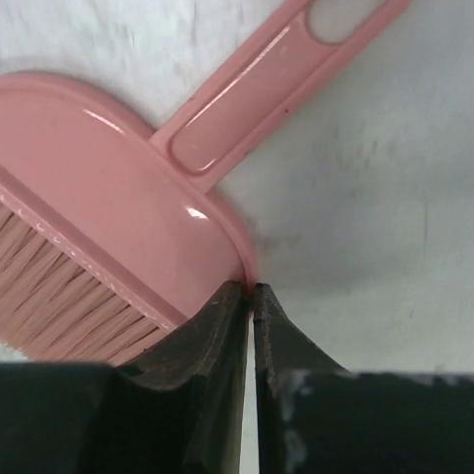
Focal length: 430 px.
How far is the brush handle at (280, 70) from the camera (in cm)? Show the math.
Actual span ≈ 2.1 cm
Edge pixels: (250, 38), (306, 98)
Apparent span = √((306 − 250)² + (98 − 38)²) = 82 px
Depth = focal length × actual span ÷ apparent span = 430 × 2.1 ÷ 82 = 11.0 cm
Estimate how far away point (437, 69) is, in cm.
11.1
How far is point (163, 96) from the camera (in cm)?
12.3
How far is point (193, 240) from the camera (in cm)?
14.5
